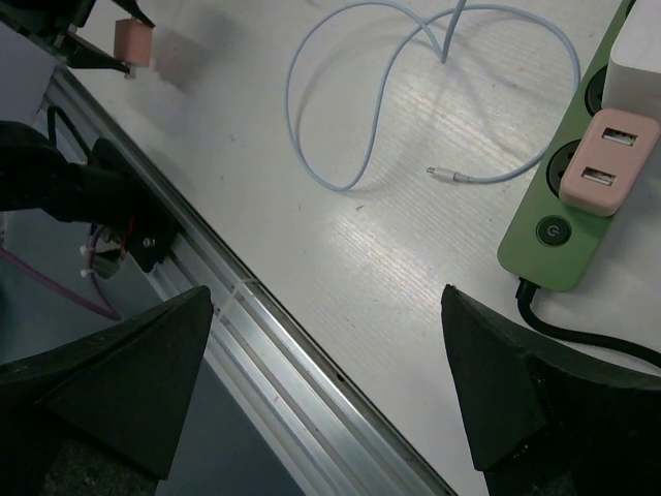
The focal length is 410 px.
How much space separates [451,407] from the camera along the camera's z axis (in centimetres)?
27.3

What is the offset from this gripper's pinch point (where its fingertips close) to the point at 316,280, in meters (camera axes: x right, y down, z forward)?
(-0.013, 0.010, 0.189)

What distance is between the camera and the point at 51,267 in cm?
57.4

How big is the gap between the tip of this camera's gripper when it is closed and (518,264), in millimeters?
136

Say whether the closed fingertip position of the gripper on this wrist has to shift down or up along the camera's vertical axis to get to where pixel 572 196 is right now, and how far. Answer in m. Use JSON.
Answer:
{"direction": "up", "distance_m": 0.040}

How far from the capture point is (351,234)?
0.323 meters

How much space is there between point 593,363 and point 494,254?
0.195 meters

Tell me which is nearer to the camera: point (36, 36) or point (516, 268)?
point (516, 268)

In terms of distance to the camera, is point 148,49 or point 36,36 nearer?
point 36,36

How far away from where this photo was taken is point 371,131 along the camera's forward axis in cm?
32.0

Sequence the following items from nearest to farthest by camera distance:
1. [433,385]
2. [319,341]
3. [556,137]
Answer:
[556,137]
[433,385]
[319,341]

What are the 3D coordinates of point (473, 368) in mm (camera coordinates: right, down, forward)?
(37, 34, 112)

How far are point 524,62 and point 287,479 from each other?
14.32 inches

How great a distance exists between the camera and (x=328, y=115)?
342 millimetres

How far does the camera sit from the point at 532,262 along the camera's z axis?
0.227m

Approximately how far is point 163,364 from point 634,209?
0.822 feet

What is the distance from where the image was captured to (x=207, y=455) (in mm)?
388

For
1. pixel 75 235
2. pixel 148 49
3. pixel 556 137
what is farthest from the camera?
pixel 75 235

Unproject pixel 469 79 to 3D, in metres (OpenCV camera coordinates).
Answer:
(0.091, -0.116, 0.282)

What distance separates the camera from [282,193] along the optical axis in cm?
36.3

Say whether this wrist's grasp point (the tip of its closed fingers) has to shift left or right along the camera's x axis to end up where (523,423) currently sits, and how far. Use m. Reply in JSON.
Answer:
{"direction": "right", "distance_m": 0.042}

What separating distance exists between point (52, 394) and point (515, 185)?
10.29 inches

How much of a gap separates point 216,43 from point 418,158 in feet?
0.886

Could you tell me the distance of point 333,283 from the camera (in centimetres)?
32.9

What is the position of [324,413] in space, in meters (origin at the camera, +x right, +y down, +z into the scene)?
(-0.011, 0.134, 0.324)

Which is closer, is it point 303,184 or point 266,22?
point 303,184
